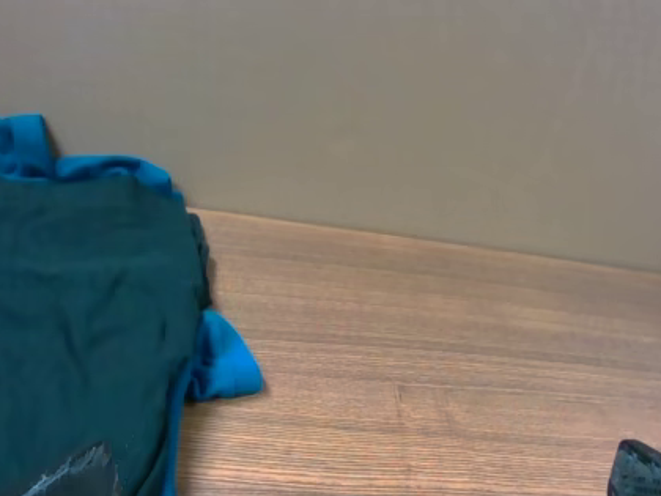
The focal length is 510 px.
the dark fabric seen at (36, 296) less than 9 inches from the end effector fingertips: no
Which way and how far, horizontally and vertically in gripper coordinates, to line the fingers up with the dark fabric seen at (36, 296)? left: 8.5 inches, down: 3.2 inches
